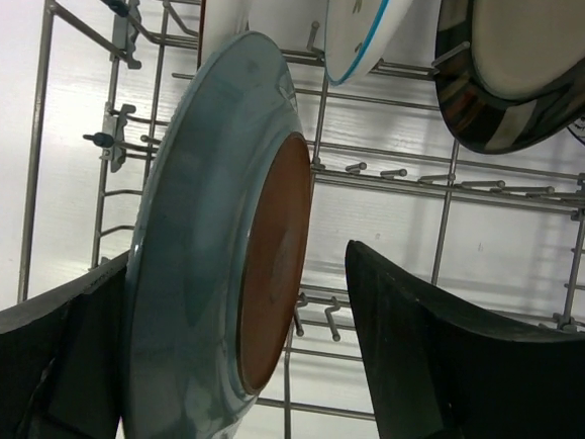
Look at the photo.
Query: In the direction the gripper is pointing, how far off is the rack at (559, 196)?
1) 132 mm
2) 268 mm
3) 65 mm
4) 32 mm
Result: 1) 132 mm
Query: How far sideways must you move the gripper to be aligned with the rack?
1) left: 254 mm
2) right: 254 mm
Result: 2) right: 254 mm
